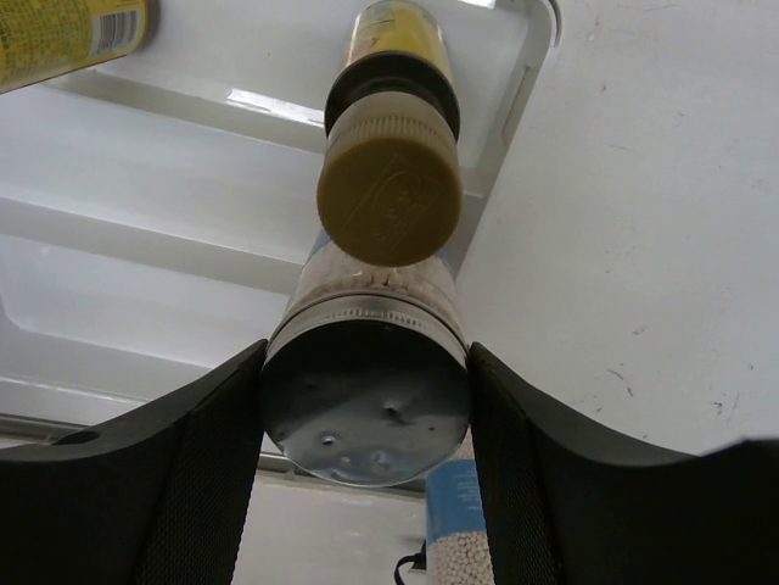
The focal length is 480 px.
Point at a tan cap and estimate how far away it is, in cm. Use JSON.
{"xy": [391, 188], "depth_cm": 8.7}
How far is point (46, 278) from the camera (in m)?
0.29
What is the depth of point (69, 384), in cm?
29.5
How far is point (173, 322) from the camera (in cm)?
30.6
